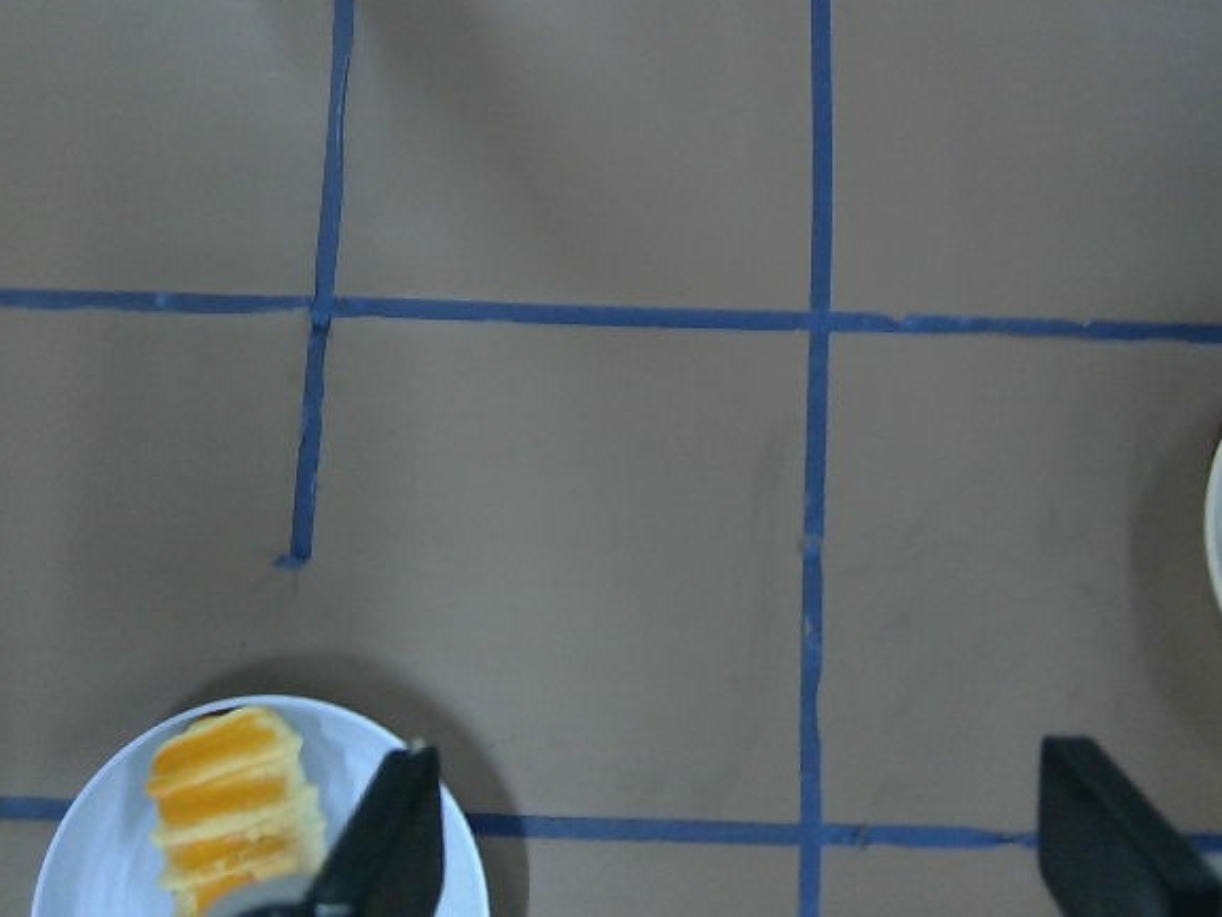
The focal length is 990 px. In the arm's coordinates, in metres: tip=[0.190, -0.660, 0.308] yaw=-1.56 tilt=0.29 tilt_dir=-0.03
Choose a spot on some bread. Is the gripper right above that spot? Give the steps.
Bread: at (240, 816)
Spot straight below the gripper: (684, 647)
Gap right in the picture ≈ -0.189 m
Gap up in the picture ≈ -0.064 m
Picture right, in the arm's axes = (cos(yaw), sin(yaw)) = (cos(-1.56), sin(-1.56)) = (0.011, -1.000)
Picture up, in the arm's axes = (-sin(yaw), cos(yaw)) = (1.000, 0.011)
Move = gap right * picture right + gap up * picture up = -0.189 * (0.011, -1.000) + (-0.064) * (1.000, 0.011) = (-0.066, 0.188) m
Target = tip + move = (0.190, -0.660) + (-0.066, 0.188) = (0.124, -0.472) m
Length of the move = sqrt((-0.066)^2 + 0.188^2) = 0.199 m
Lined up (within 0.02 m)? 0.199 >= 0.02, so no
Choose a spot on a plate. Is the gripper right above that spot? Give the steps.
Plate: at (102, 865)
Spot straight below the gripper: (684, 647)
Gap right in the picture ≈ -0.266 m
Gap up in the picture ≈ -0.092 m
Picture right, in the arm's axes = (cos(yaw), sin(yaw)) = (cos(-1.56), sin(-1.56)) = (0.011, -1.000)
Picture up, in the arm's axes = (-sin(yaw), cos(yaw)) = (1.000, 0.011)
Move = gap right * picture right + gap up * picture up = -0.266 * (0.011, -1.000) + (-0.092) * (1.000, 0.011) = (-0.095, 0.265) m
Target = tip + move = (0.190, -0.660) + (-0.095, 0.265) = (0.095, -0.395) m
Length of the move = sqrt((-0.095)^2 + 0.265^2) = 0.282 m
Lined up (within 0.02 m)? 0.282 >= 0.02, so no
